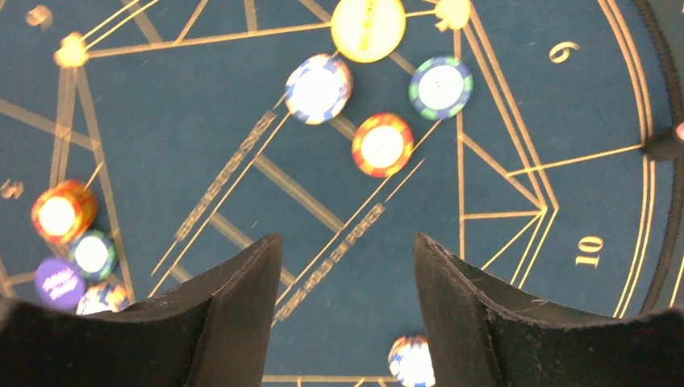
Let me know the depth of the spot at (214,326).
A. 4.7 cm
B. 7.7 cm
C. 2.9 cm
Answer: B.
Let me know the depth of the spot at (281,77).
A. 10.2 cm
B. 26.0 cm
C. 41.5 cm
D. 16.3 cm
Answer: B.
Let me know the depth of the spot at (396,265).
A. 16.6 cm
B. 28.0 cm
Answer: B.
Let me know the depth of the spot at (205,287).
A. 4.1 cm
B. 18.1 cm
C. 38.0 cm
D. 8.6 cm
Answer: D.
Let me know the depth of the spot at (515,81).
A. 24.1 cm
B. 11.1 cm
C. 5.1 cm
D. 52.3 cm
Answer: A.
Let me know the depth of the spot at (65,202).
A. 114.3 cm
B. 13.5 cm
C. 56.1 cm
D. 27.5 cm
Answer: D.
